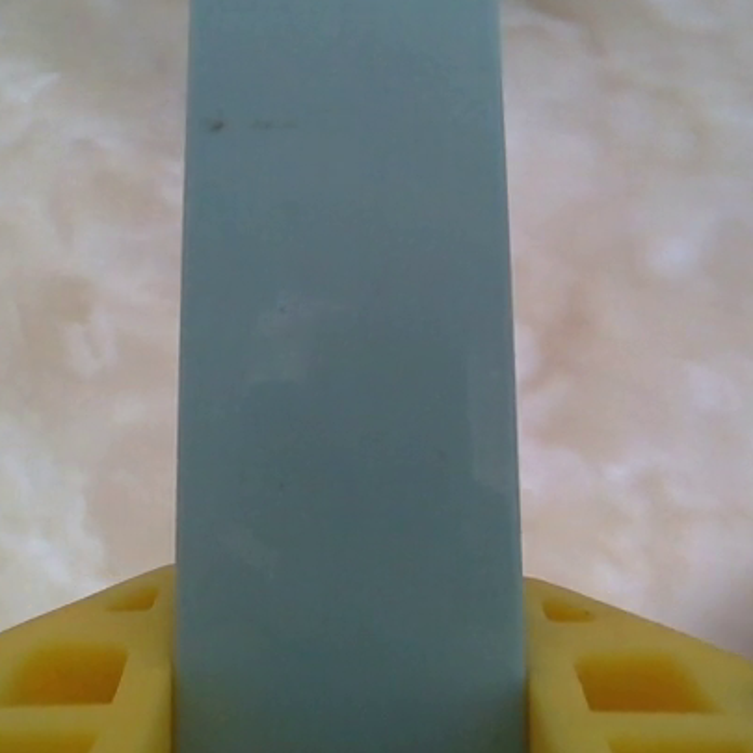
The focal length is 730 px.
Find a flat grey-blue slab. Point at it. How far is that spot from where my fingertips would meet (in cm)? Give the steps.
Where the fingertips would meet: at (352, 613), depth ~ 9.4 cm
Flat grey-blue slab: at (350, 266), depth ~ 6.7 cm
Forward = object depth - fingertip depth = 6.7 - 9.4 = -2.7 cm
Right of the fingertips ~ 0.0 cm
Down from the fingertips ~ -4.1 cm
Distance = sqrt(forward**2 + right**2 + down**2) = sqrt((-2.7)**2 + 0.0**2 + (-4.1)**2) = 4.9 cm
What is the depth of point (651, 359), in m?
0.217
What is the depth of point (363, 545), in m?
0.063
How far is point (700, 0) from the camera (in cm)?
21.7
